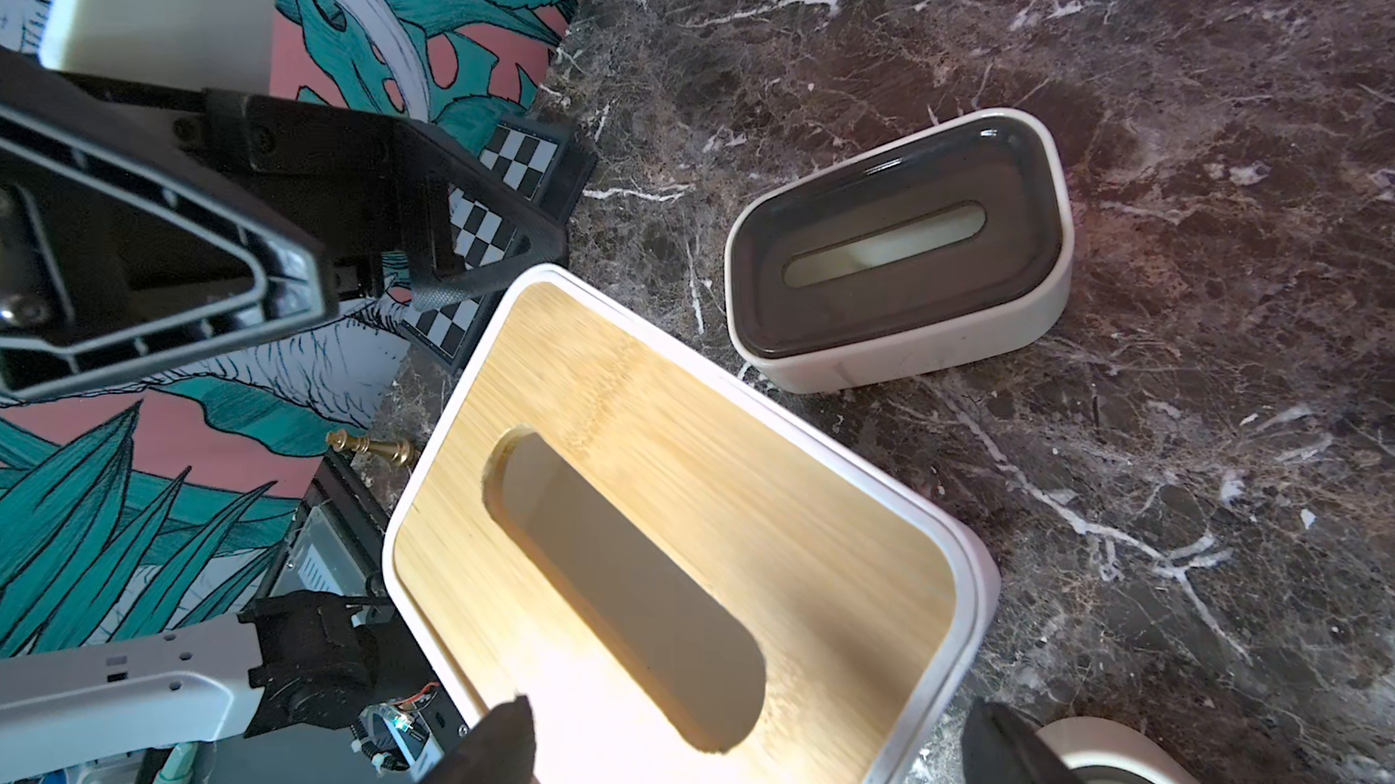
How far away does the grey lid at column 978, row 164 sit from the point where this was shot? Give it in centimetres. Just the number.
30.7
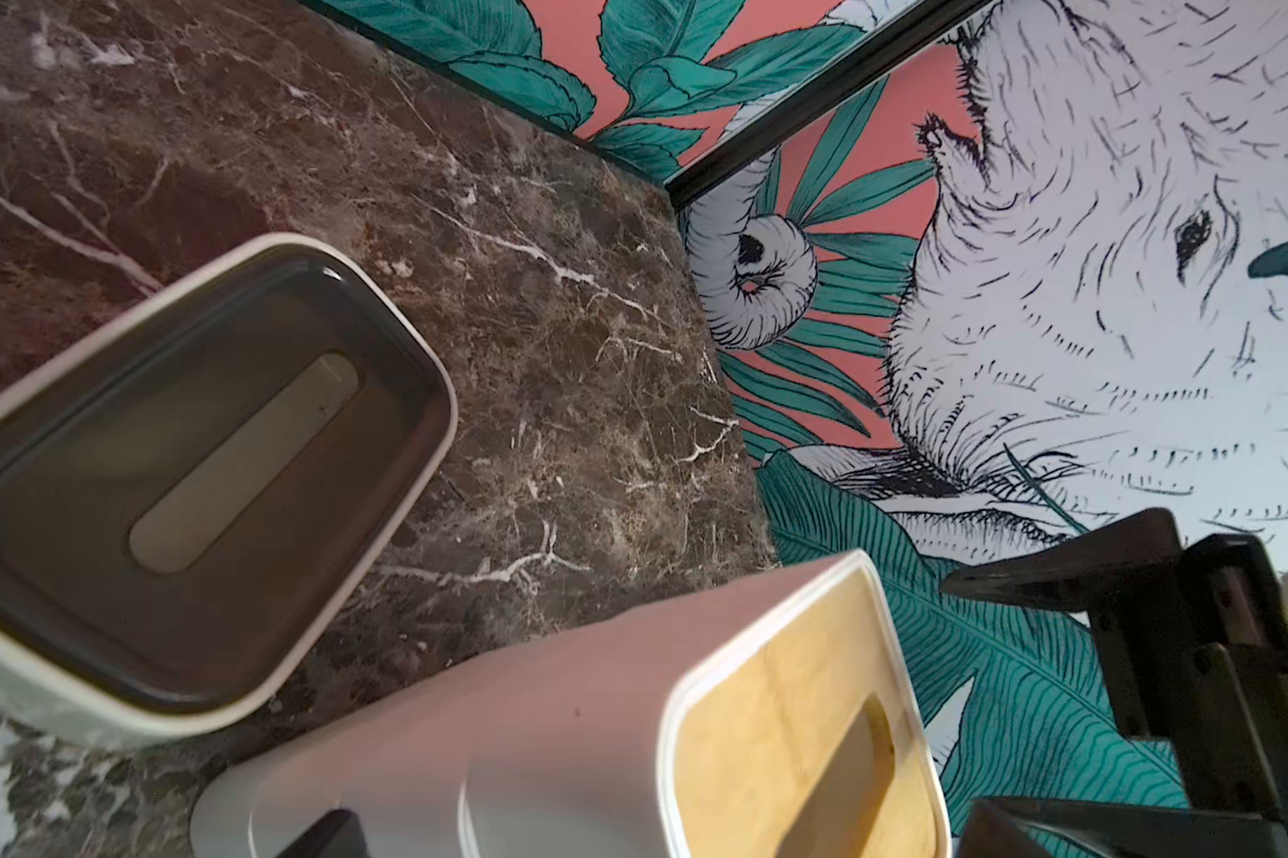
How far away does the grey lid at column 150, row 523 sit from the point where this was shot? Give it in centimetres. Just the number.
21.2
